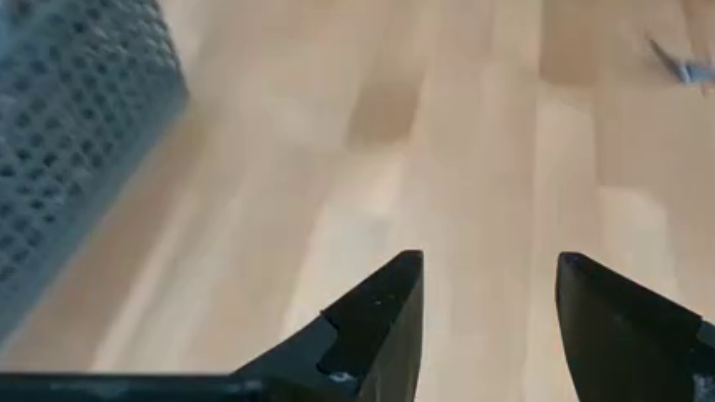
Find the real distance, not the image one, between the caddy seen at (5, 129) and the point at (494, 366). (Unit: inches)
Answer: The distance is about 10.9 in.
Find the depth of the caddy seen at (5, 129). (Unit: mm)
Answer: 279 mm or so.
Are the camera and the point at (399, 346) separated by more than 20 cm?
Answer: no
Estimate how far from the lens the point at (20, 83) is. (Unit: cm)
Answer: 27.7 cm.
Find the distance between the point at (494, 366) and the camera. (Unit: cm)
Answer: The point at (494, 366) sits about 29.8 cm away.
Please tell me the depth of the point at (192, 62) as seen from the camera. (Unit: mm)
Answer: Looks like 449 mm.
